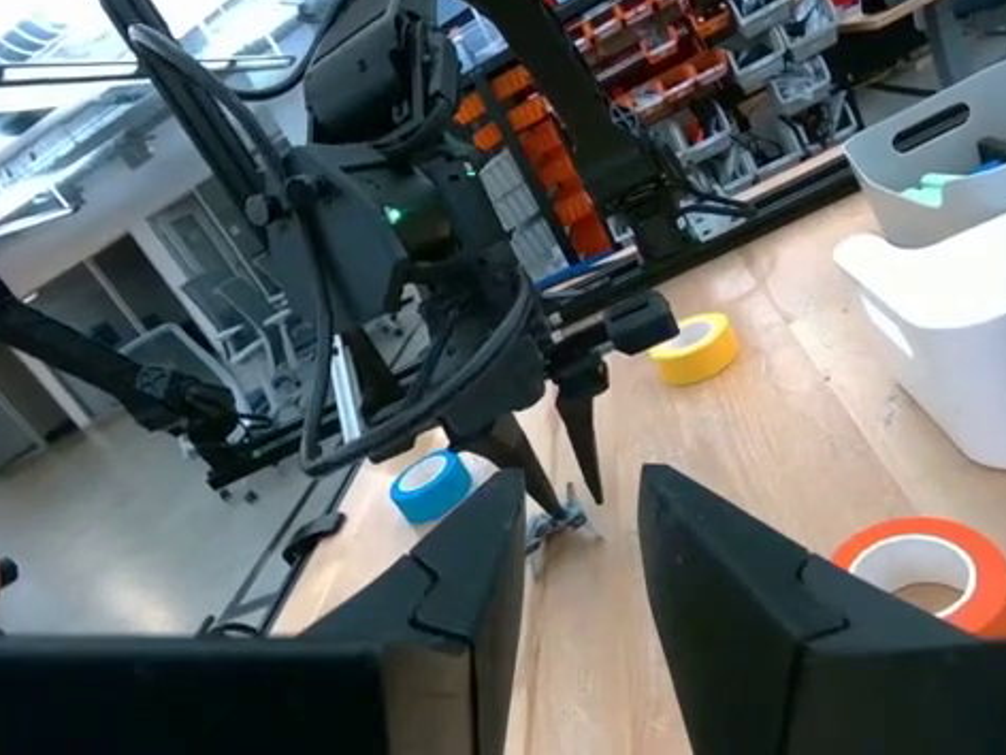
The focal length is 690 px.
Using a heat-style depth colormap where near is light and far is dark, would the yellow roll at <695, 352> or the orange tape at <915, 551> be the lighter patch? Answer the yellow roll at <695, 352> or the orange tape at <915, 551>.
the orange tape
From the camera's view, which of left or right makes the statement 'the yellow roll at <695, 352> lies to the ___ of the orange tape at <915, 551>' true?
left
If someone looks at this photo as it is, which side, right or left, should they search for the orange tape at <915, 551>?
right
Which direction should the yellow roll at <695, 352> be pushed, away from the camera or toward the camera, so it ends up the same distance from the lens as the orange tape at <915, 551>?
toward the camera
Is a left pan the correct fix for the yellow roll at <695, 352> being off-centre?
no
